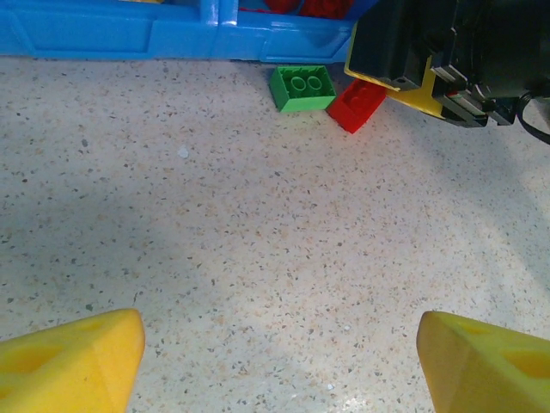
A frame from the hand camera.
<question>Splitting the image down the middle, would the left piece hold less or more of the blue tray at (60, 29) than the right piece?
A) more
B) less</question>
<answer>A</answer>
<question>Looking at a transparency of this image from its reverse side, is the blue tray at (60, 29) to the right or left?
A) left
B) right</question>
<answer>B</answer>
